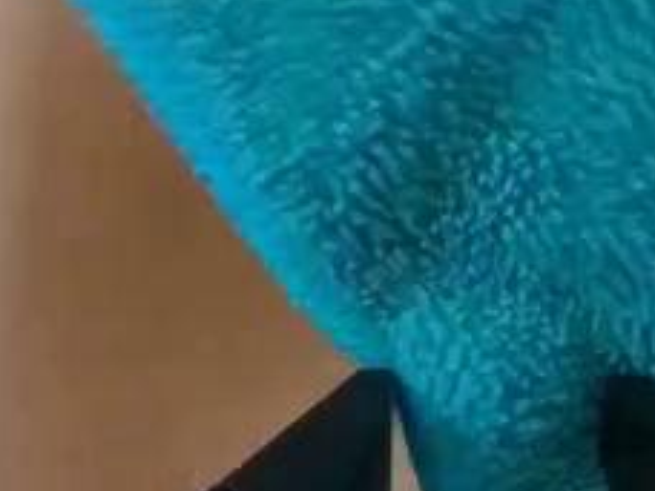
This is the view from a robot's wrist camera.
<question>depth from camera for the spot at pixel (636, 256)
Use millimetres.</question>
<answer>100 mm</answer>
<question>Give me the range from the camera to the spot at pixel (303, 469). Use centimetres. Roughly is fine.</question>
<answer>8 cm</answer>
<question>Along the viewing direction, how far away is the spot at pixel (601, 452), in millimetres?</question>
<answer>104 mm</answer>
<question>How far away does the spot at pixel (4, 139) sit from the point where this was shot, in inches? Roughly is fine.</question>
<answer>4 in</answer>
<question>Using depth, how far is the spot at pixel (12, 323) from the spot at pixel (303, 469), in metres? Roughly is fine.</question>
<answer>0.05 m</answer>
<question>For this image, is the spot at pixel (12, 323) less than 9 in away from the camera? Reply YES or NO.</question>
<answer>YES</answer>
